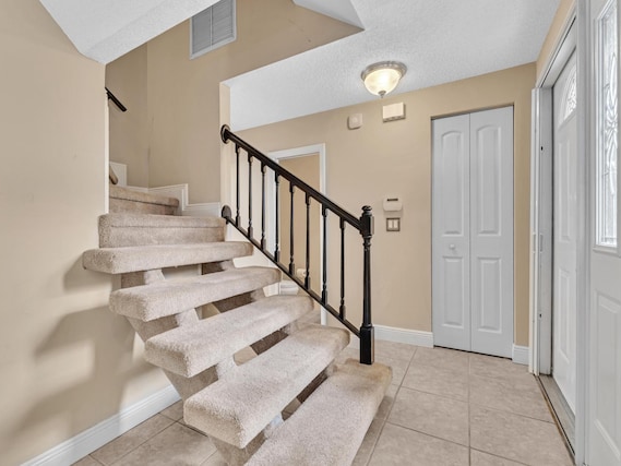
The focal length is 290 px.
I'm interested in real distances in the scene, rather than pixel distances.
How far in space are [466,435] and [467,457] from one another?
160 mm

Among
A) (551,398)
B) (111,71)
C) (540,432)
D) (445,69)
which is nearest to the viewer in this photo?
(540,432)

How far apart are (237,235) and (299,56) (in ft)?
4.83

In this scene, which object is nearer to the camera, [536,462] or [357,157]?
[536,462]

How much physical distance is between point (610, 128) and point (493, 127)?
1372 mm

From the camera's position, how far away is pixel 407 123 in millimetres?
2656

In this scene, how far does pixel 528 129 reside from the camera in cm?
225

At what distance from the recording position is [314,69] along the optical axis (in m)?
2.27

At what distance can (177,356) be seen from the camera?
1080mm

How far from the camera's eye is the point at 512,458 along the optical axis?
136 cm

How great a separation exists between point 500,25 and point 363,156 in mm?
1319

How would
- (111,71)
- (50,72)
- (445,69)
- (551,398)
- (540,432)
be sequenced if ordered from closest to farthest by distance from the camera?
(50,72) → (540,432) → (551,398) → (445,69) → (111,71)

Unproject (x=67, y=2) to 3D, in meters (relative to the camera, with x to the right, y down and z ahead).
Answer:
(-1.06, -1.01, 1.24)

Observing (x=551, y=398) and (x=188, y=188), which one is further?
(x=188, y=188)

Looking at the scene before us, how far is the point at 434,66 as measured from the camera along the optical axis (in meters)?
2.26

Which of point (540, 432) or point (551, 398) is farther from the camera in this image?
point (551, 398)

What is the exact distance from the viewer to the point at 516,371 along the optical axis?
2.18m

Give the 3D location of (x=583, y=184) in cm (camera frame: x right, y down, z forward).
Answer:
(118, -21, 128)

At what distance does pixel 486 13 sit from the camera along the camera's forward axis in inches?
68.8

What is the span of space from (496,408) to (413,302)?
103cm

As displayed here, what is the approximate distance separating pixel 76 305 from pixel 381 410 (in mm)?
1730

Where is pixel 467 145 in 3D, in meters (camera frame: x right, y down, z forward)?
(1.32, -0.74, 2.48)

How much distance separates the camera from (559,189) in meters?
1.92
